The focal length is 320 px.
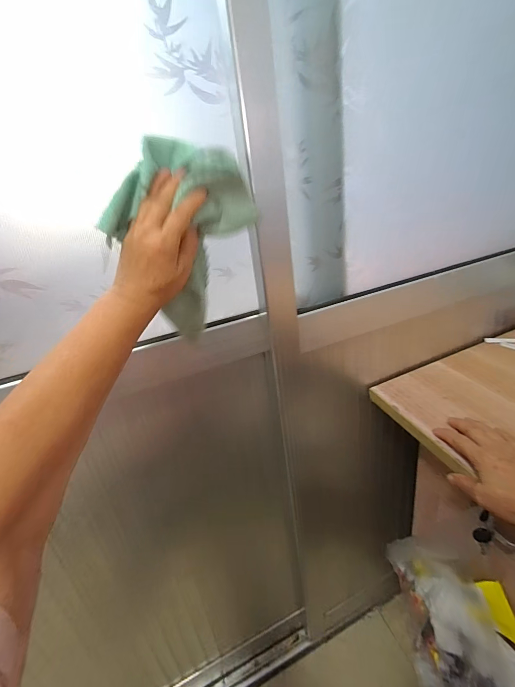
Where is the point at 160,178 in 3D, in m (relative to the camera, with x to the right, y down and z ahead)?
(-0.107, -0.186, 0.341)

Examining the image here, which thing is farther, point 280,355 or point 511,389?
point 511,389

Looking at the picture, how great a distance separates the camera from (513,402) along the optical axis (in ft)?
1.71

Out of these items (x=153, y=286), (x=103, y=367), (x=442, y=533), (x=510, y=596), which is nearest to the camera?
(x=103, y=367)

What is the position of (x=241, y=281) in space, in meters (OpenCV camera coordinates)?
(-0.022, -0.095, 0.456)

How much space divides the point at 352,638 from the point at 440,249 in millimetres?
1023

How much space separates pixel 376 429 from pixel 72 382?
57.4cm

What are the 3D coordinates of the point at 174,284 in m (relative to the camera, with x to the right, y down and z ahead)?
(-0.091, -0.069, 0.351)

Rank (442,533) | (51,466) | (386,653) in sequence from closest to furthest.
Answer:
(51,466)
(442,533)
(386,653)

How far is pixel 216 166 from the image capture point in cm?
32.6

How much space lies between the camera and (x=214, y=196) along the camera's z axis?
352mm

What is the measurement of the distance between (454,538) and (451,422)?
202 mm

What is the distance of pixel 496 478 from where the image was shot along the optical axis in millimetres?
382

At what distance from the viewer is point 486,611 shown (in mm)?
499

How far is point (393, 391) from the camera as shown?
0.58m

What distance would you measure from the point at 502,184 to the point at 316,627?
1.14m

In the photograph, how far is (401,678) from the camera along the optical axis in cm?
81.7

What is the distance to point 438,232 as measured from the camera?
0.85 metres

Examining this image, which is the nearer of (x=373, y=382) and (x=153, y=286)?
(x=153, y=286)

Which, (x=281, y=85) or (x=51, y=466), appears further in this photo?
(x=281, y=85)

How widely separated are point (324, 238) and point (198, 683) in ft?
3.41

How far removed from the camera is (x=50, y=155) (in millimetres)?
377

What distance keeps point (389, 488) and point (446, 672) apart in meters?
0.30
